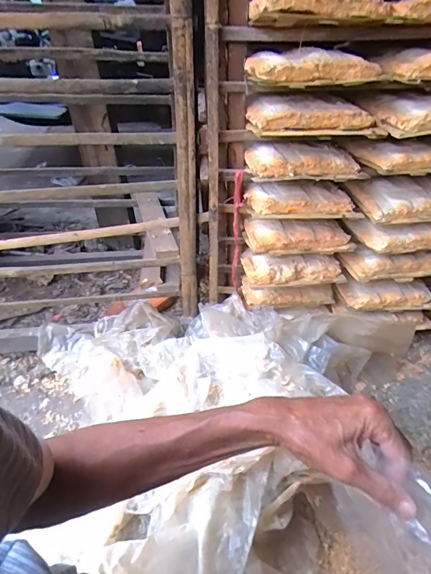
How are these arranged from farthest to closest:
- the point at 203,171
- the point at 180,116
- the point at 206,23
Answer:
the point at 203,171
the point at 180,116
the point at 206,23

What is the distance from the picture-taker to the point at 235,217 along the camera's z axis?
858mm

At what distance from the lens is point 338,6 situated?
59.0 cm

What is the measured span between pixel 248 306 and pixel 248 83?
47.0 centimetres

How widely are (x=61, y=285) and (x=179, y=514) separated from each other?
0.806 meters

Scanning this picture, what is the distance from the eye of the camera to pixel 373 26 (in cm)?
62.9

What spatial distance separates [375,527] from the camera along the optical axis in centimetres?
68.7

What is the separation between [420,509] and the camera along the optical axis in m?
0.335

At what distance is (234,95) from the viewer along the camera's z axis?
0.727m

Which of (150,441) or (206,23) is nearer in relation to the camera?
(150,441)

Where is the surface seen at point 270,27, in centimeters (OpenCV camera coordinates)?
(8.8, -41.9, 64.3)

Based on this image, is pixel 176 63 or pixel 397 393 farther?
pixel 397 393

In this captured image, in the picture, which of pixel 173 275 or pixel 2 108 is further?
pixel 2 108

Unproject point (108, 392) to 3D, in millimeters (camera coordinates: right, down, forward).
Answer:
(-229, 225, 853)

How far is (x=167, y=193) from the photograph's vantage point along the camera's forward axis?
1.124m

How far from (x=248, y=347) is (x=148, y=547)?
39.0cm

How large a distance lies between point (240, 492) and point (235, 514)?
0.034m

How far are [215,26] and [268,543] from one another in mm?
858

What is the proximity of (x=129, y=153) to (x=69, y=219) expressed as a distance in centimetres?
34.9

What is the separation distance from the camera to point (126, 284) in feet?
4.112

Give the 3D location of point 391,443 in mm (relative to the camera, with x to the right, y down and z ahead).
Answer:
(160, 142, 362)

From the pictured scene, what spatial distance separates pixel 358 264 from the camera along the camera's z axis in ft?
2.939

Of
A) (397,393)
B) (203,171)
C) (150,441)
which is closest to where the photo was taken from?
(150,441)
